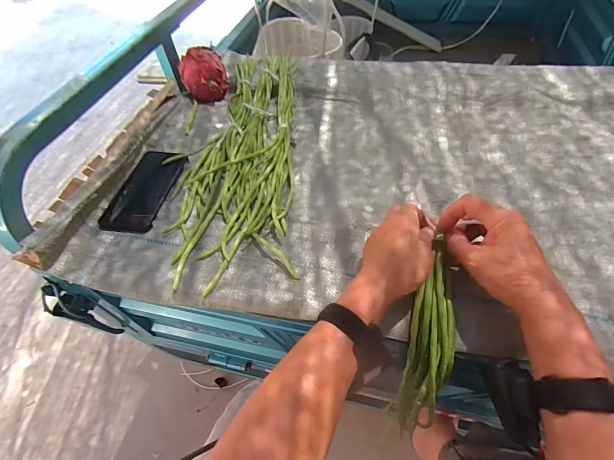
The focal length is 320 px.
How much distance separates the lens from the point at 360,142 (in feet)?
1.940

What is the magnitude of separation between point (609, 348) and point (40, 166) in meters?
2.515

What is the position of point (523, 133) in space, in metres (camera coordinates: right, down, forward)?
(0.392, -0.175, 0.578)

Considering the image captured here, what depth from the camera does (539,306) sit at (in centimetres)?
29.3

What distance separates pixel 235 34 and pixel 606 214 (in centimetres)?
94.9

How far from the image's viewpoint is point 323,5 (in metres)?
0.834

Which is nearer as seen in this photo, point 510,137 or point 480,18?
point 510,137

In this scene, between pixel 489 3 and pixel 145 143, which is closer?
pixel 145 143

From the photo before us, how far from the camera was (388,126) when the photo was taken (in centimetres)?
61.2

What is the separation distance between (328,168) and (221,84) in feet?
1.067

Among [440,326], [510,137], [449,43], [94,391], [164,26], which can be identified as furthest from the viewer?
[449,43]

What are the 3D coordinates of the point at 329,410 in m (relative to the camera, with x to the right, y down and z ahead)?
(0.019, 0.154, 0.273)

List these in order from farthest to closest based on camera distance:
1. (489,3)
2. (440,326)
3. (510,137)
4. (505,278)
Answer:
(489,3) > (510,137) > (440,326) > (505,278)

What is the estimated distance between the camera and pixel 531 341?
0.298m

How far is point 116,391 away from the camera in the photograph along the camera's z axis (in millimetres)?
1126

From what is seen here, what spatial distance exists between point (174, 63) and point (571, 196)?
2.515 ft

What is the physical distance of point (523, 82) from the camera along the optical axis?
2.108 feet

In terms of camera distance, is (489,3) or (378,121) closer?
(378,121)

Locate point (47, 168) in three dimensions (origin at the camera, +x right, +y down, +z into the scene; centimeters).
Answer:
(-154.7, -36.8, 190.9)

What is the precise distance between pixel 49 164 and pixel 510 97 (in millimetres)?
2358

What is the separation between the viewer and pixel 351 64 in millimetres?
727

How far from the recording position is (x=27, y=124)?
42.4cm

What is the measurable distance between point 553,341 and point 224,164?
1.602ft
